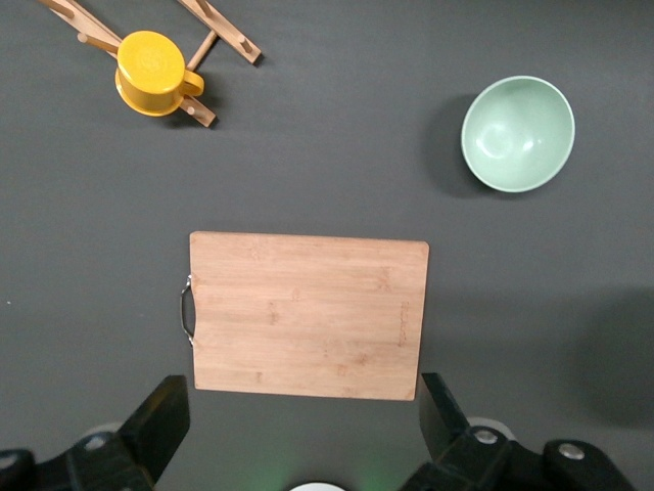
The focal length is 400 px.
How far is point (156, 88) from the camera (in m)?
0.425
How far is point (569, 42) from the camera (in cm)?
50.5
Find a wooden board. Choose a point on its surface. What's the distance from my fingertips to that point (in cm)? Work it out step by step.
Where the fingertips would meet: at (305, 399), depth ≈ 16.4 cm
Wooden board: at (302, 316), depth ≈ 57.1 cm
Ahead = object depth - fingertip depth = 57.1 - 16.4 = 40.7 cm
Right of the fingertips ≈ -2.9 cm
Down from the fingertips ≈ 3.4 cm
Straight-line distance = √(ahead² + right² + down²) = √(40.7² + (-2.9)² + 3.4²) = 40.9 cm
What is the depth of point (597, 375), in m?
0.591
